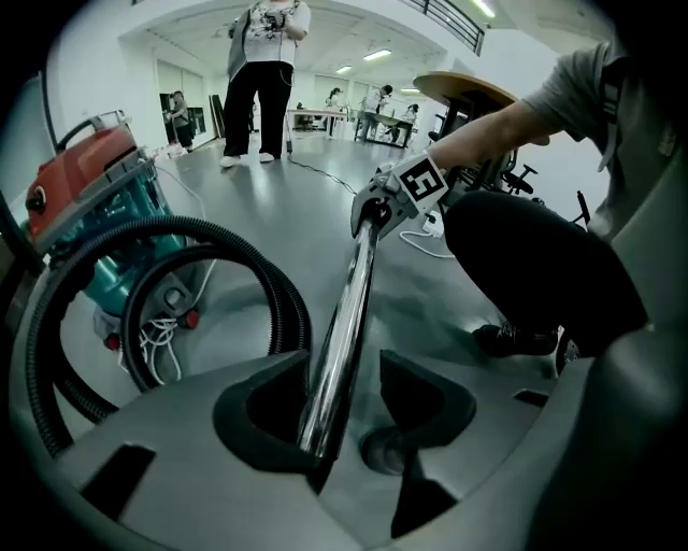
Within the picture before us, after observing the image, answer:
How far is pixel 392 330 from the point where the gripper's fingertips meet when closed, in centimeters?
29.6

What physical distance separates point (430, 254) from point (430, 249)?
37mm

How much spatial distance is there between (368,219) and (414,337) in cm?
29.8

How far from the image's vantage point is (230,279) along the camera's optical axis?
40.1 cm

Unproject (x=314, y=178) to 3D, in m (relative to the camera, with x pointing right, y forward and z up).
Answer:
(-0.188, 0.942, 0.597)

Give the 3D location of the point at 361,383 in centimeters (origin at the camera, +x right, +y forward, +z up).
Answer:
(3.5, 28.7, -22.3)

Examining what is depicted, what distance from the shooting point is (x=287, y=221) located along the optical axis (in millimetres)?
602

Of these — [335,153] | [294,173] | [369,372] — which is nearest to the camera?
[369,372]

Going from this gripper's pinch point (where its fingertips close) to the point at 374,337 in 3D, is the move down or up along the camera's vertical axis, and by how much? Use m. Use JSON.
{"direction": "down", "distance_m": 0.097}

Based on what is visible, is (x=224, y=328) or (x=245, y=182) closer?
(x=224, y=328)

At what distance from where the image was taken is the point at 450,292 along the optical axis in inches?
18.72

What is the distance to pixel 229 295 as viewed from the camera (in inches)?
14.60

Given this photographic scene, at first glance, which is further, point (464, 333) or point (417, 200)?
point (464, 333)

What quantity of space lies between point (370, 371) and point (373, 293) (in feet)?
0.657

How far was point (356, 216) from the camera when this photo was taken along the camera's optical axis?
1.023ft

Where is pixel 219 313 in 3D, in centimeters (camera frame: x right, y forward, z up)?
(-30.3, 33.5, -10.2)

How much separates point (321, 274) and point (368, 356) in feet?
0.802

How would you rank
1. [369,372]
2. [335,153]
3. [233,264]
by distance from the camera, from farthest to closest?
1. [335,153]
2. [233,264]
3. [369,372]

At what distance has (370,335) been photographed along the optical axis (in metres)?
0.358

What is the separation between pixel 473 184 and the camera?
1030 mm

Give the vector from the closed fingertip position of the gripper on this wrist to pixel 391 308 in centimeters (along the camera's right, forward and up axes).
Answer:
(11.7, 30.1, -4.2)

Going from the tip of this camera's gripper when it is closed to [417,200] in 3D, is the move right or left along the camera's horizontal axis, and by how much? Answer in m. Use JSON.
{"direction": "right", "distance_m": 0.119}

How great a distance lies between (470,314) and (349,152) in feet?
6.699

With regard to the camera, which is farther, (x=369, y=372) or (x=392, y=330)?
(x=392, y=330)

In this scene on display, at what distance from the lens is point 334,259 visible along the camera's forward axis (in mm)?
497

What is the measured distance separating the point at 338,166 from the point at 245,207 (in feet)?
2.893

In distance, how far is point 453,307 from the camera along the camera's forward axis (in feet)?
1.438
